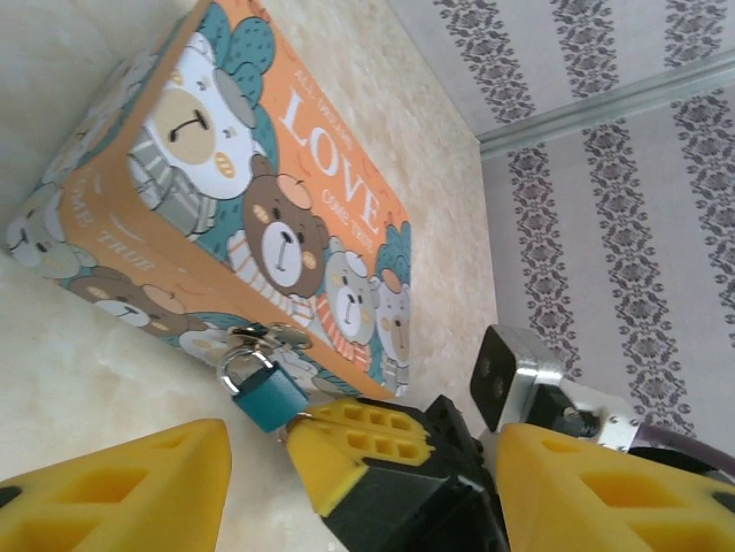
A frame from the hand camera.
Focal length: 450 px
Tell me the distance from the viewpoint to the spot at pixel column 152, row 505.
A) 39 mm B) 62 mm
B
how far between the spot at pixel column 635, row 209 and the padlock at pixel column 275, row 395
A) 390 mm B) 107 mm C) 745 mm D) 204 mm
C
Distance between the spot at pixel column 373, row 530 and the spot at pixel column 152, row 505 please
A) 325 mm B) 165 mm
B
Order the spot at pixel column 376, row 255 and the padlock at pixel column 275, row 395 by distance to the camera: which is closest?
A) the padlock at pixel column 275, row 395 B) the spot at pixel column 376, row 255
A
